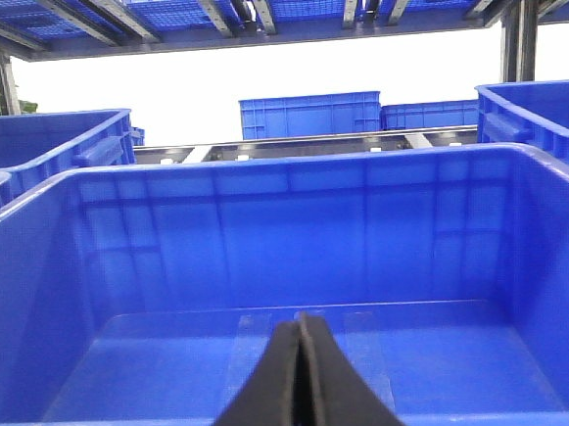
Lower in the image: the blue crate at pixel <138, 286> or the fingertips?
the fingertips
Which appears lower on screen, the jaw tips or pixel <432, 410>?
pixel <432, 410>
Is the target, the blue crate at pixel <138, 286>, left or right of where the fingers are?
left
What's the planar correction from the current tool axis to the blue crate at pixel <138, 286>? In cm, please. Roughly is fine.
left: 15 cm, down: 15 cm
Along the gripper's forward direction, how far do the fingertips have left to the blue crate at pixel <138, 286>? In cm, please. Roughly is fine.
around 33 cm
